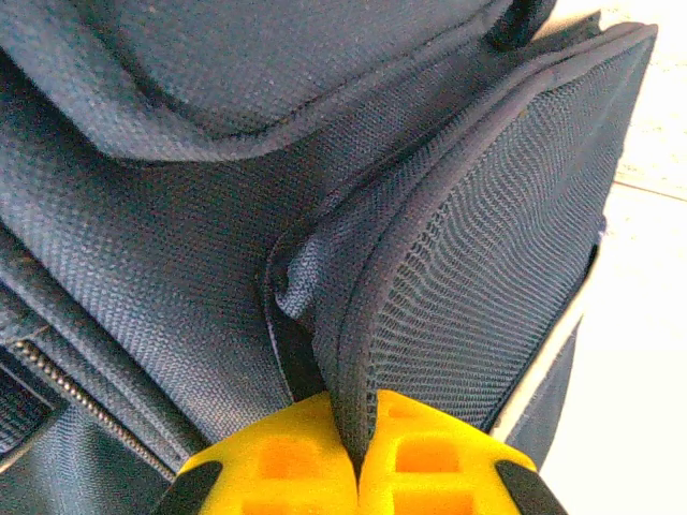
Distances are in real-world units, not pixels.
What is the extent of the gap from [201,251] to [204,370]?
2.6 centimetres

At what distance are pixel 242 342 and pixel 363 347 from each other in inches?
1.27

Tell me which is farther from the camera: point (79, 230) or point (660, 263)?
point (660, 263)

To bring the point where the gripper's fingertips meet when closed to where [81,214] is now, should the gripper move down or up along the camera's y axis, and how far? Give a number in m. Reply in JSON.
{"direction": "up", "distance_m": 0.042}

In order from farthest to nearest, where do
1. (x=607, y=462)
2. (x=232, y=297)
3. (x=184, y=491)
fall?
(x=607, y=462), (x=232, y=297), (x=184, y=491)

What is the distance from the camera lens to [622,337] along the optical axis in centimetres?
60.9

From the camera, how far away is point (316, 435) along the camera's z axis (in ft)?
0.232

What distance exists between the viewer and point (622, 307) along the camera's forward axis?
0.623m

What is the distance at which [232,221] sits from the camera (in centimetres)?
8.8

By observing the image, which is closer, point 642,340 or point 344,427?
point 344,427

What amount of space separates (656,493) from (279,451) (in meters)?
0.675

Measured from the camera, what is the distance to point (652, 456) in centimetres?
54.8

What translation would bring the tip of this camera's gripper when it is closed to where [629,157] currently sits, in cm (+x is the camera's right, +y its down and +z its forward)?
(41.8, -18.6, 53.0)

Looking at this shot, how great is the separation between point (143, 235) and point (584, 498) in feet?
2.238

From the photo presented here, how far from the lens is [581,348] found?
624 mm

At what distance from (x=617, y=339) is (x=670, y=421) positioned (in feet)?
0.387

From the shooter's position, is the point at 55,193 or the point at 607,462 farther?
the point at 607,462

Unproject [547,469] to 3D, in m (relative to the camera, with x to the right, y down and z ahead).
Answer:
(0.280, 0.297, 0.586)

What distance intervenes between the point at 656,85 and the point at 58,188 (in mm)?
624

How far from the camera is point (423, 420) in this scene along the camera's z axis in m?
0.075

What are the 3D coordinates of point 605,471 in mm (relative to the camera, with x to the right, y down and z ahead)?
(347, 288, 561)

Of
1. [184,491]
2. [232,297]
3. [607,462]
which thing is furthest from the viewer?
[607,462]

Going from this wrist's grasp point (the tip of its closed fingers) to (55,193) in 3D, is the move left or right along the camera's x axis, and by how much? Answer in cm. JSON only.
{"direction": "left", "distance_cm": 4.7}

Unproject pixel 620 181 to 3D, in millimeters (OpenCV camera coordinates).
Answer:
(445, -125, 682)

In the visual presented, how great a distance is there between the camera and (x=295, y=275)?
0.094m

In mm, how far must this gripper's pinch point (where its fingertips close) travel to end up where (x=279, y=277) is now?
35

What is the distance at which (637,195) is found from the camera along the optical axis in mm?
673
